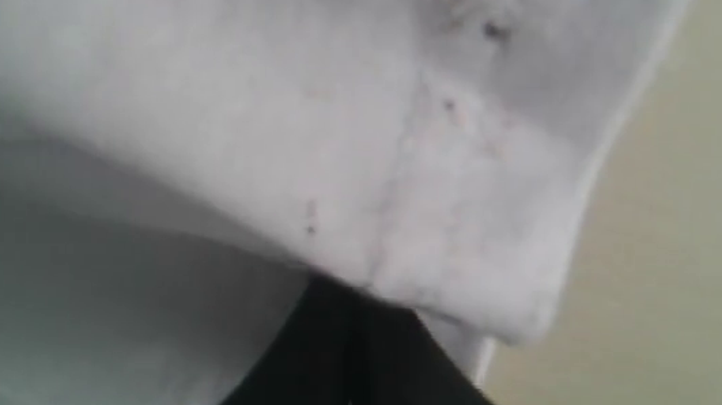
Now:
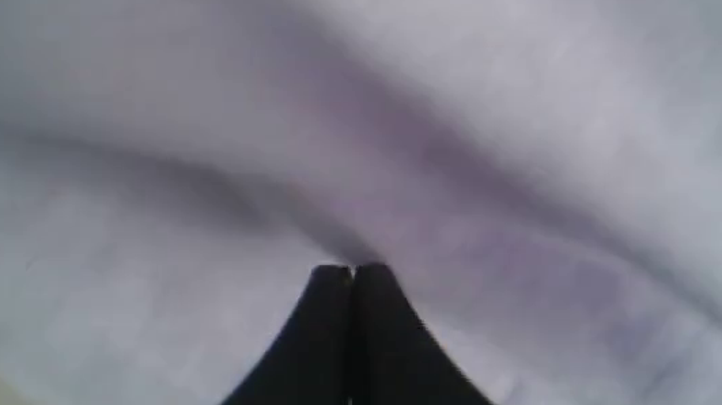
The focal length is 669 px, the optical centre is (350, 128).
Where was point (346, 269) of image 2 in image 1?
on the gripper
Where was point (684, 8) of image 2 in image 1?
out of view
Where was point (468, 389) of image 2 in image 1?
on the gripper
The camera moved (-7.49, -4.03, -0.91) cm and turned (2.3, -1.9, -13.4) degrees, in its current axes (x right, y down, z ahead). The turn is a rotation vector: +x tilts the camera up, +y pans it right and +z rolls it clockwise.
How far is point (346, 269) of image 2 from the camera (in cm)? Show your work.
Match in image 1: it moves with the camera, so can't triangulate
Depth by eye ≈ 11.5 cm
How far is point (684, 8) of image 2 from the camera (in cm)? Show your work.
Match in image 1: out of view, so can't triangulate
Depth by eye ≈ 13.6 cm
